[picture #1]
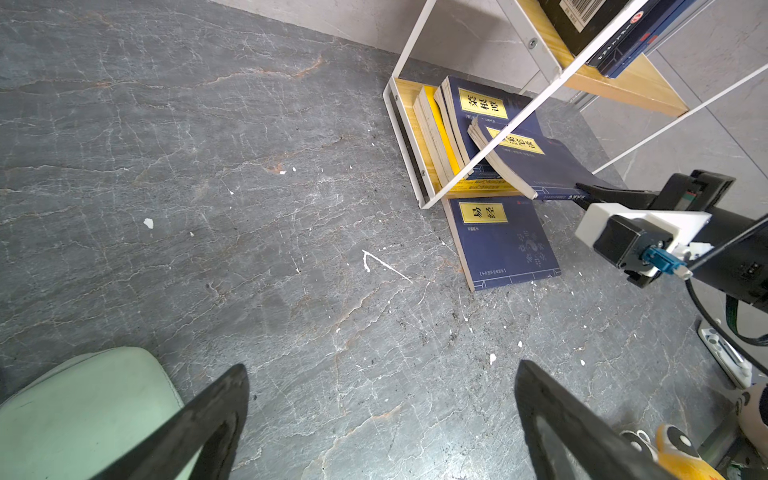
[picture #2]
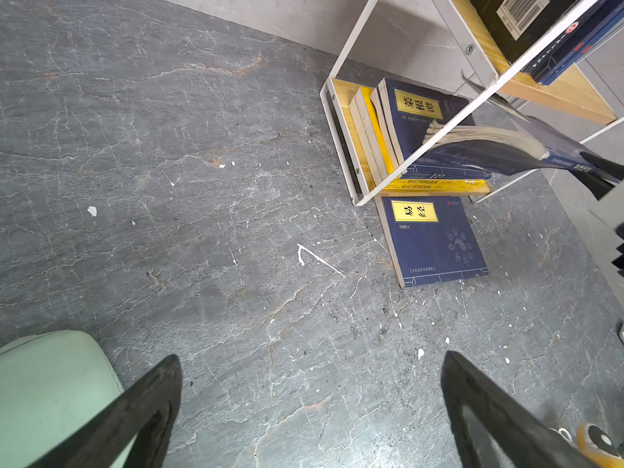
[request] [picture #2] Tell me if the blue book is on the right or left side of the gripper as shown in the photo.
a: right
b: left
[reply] a
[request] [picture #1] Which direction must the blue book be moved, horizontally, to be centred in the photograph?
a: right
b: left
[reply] b
